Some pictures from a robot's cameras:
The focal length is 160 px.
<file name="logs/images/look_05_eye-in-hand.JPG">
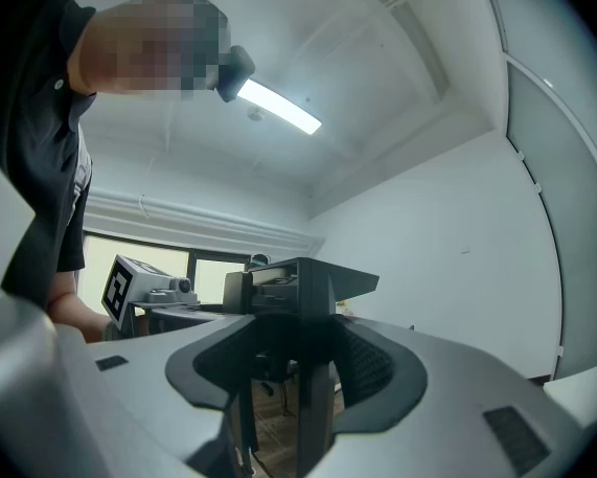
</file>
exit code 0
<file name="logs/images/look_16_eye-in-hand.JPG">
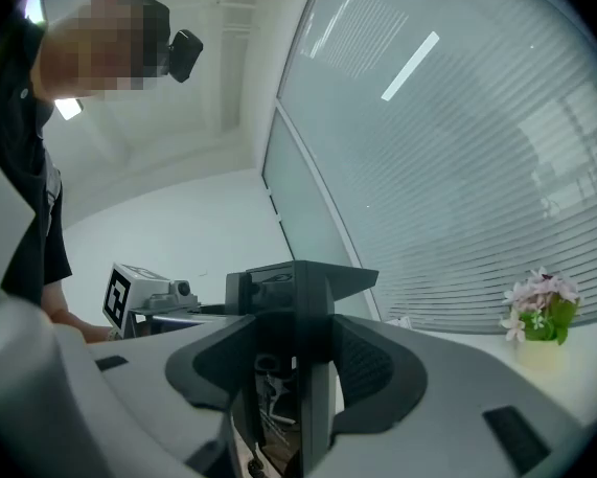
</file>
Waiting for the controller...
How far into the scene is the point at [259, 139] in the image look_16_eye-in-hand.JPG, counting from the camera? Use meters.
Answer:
1.53
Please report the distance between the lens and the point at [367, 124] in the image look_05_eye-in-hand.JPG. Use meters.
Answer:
2.07
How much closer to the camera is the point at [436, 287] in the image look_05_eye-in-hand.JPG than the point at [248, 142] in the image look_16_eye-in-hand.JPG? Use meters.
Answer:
0.64
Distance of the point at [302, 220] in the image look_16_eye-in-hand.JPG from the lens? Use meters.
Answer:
1.23
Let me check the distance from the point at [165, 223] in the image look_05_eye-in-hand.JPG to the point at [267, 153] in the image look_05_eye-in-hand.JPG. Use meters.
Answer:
2.00
